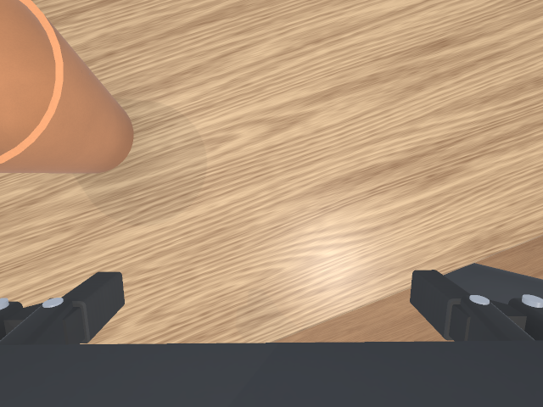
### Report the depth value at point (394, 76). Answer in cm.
22.3 cm

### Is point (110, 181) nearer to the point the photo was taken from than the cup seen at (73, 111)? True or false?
false

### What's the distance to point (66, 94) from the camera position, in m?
0.119 m

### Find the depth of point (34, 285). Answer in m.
0.205 m

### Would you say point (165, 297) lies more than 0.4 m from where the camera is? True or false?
false

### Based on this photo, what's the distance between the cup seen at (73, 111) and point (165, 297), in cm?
13.8 cm

